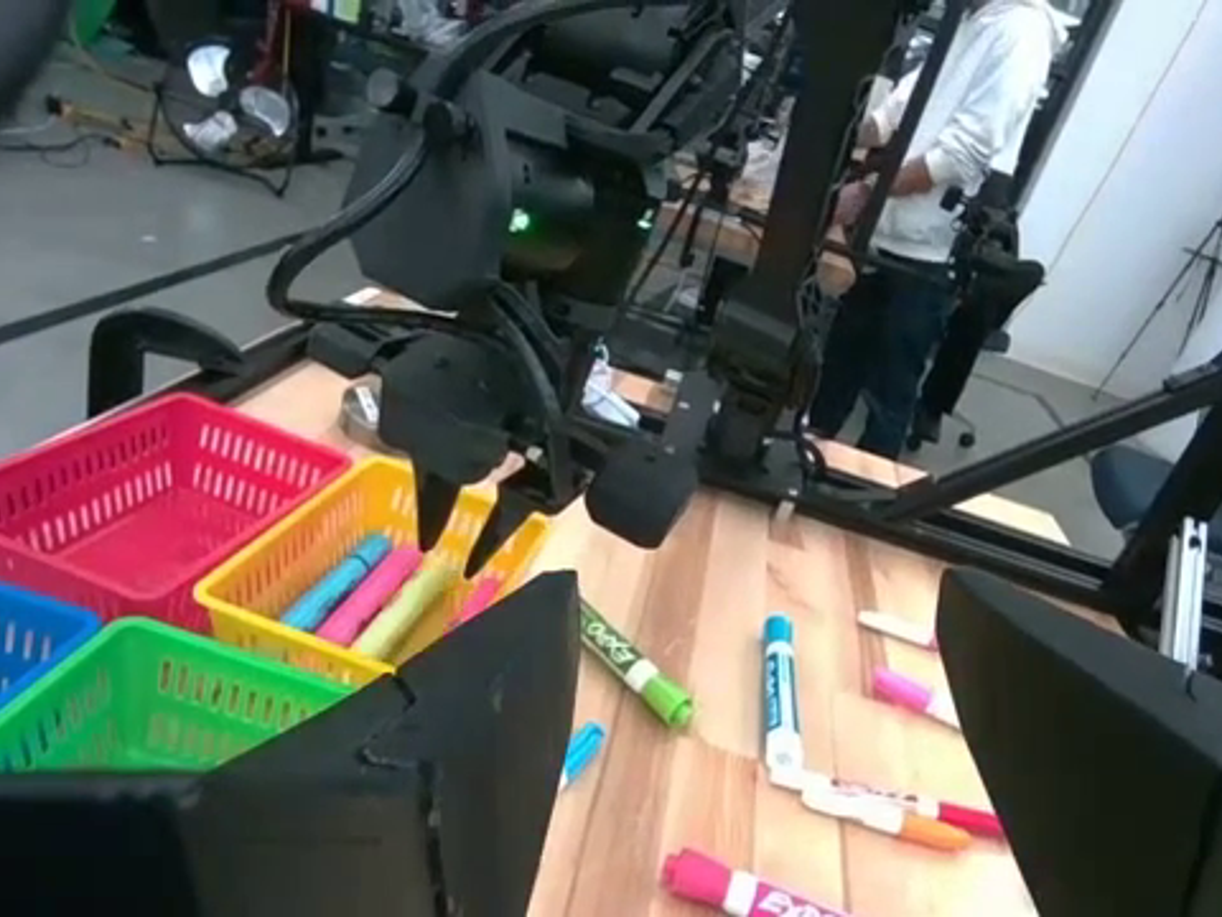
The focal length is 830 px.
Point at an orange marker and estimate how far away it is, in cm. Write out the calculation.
Pixel: (866, 811)
Edges: (803, 791), (967, 844)
Size in the image = √((967 − 803)² + (844 − 791)²) = 172 px
Actual size ≈ 8.8 cm
Distance from the camera = focal length × actual size / size in the image = 830 × 8.8 / 172 = 42.5 cm
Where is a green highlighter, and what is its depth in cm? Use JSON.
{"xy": [604, 640], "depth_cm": 46.0}
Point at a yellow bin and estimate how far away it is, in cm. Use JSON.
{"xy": [362, 508], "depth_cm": 46.9}
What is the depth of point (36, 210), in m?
2.946
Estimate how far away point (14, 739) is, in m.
0.270
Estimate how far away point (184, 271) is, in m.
2.855
